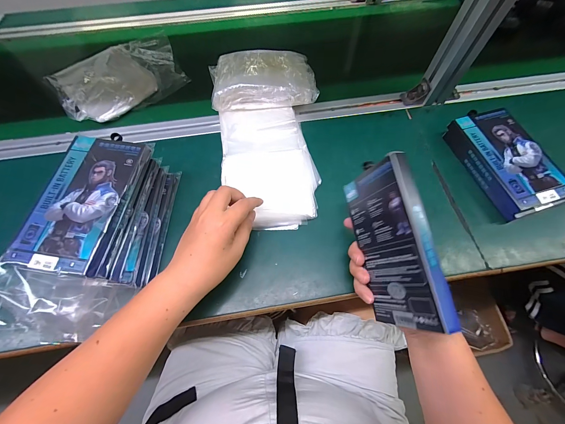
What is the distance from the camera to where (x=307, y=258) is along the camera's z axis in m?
0.343

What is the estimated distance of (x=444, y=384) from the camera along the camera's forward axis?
10.00 inches

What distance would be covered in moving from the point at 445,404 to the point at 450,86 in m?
0.459

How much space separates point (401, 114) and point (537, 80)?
0.299m

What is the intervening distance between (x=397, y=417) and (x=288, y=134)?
1.497 feet

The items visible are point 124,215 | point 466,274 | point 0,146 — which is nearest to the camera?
point 124,215

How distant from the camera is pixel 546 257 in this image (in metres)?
0.346

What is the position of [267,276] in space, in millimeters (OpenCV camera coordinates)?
(-19, 84, 333)

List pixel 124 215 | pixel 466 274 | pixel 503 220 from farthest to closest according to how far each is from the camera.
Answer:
pixel 503 220 > pixel 466 274 > pixel 124 215

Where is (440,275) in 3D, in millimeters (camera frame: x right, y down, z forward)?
(137, 55, 221)

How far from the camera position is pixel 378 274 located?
0.283 m

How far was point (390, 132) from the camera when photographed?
43.3cm

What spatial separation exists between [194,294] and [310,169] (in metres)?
0.240

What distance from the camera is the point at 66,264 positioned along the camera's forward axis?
0.253 m

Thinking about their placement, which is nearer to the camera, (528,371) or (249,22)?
(249,22)

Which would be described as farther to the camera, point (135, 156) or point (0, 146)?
point (0, 146)

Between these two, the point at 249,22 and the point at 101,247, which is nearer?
the point at 101,247

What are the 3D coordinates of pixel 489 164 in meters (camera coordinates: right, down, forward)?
(0.297, -0.069, 0.366)

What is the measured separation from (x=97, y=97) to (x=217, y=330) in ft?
1.413

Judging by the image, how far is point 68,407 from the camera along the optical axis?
0.702 feet

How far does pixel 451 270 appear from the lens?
0.335 meters

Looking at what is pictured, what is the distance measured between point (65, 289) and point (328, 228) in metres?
0.338

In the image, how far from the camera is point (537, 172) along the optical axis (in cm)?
36.6
